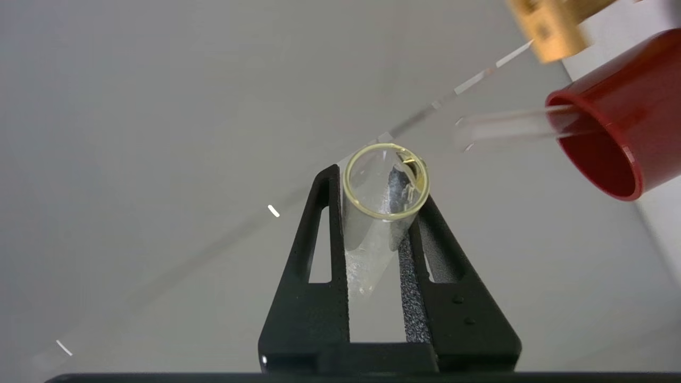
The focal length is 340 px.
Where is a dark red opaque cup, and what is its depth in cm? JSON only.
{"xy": [625, 97], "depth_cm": 18.6}
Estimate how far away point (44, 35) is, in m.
0.432
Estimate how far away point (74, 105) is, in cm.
45.2
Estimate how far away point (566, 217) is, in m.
0.423
